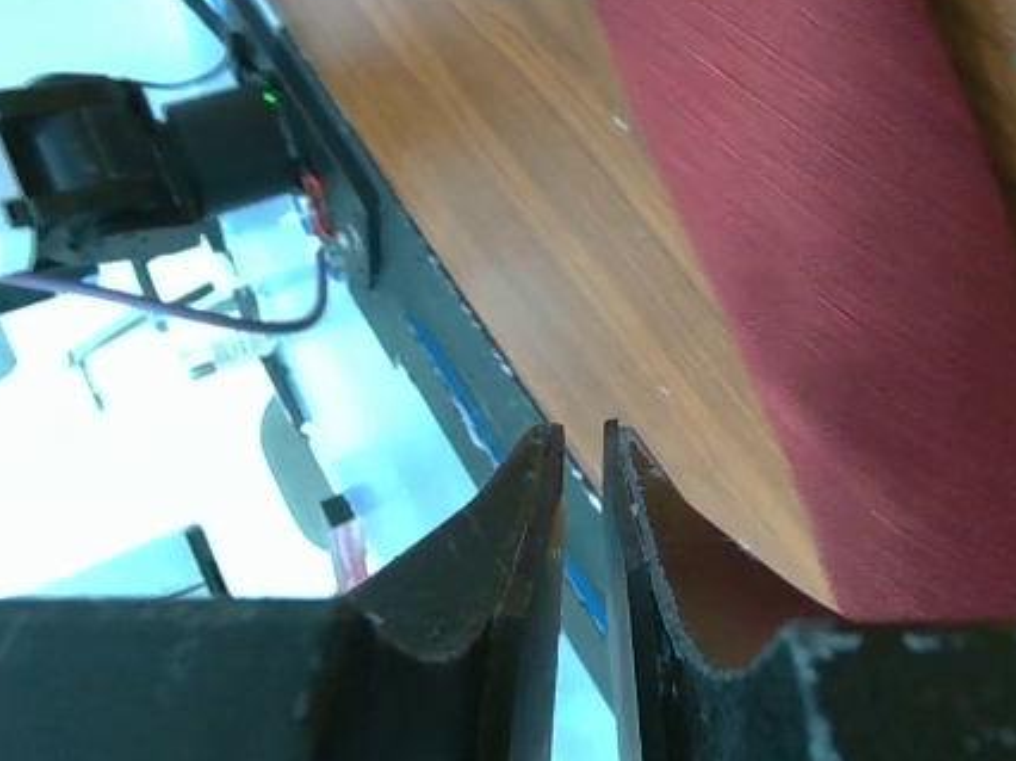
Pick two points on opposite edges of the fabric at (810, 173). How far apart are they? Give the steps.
Actual span ≈ 5.0 cm
Edge pixels: (684, 217), (971, 119)
Span in pixels = √((971 − 684)² + (217 − 119)²) = 303 px
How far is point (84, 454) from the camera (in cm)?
223.7
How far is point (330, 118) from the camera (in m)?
0.471
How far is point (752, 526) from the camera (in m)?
0.257
